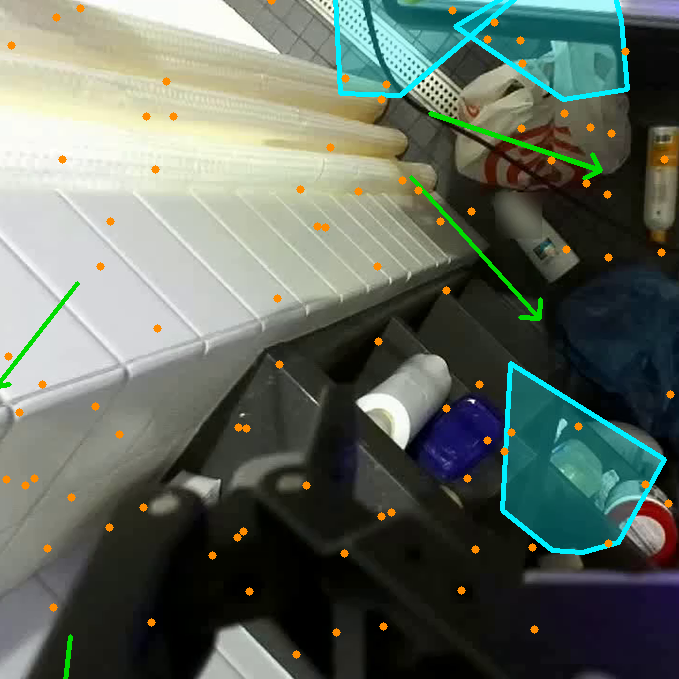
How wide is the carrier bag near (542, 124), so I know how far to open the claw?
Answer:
Close to 26.7 cm.
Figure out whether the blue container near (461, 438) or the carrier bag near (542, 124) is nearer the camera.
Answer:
The blue container is closest.
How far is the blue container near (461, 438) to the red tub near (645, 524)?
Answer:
Just about 32.3 cm.
